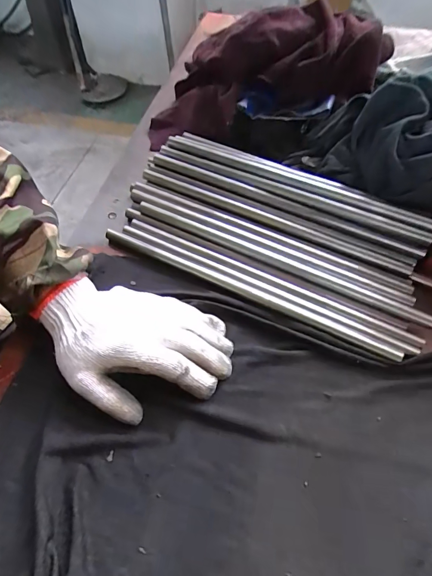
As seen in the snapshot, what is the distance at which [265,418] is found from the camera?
0.309m

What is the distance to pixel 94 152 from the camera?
148.6 cm

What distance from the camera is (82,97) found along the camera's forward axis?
166.7 centimetres

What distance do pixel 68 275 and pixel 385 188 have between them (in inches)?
14.13

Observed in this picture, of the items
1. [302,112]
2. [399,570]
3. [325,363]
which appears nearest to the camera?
[399,570]

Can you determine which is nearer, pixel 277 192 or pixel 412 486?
pixel 412 486

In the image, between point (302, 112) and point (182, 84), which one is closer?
point (302, 112)

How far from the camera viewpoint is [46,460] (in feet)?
0.887

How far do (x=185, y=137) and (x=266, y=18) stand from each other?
184mm

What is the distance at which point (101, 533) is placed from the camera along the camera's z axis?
25.5 cm

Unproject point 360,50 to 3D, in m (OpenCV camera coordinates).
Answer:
(0.193, -0.317, 0.489)

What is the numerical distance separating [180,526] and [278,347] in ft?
0.590

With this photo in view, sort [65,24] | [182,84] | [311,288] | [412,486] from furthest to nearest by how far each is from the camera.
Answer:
[65,24] → [182,84] → [311,288] → [412,486]

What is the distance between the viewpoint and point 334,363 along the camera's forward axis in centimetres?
34.1

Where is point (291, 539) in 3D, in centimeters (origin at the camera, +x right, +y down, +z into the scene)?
(5.9, 19.5, 25.8)

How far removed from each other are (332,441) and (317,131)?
0.392m

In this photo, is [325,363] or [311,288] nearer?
[325,363]

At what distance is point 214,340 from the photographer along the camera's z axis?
33.1cm

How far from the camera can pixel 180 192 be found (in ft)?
1.490

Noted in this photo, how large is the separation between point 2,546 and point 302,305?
33.5 cm

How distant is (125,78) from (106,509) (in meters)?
1.906

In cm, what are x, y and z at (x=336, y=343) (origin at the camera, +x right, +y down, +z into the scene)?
(12.0, 5.7, 34.9)

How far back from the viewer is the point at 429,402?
0.324 meters
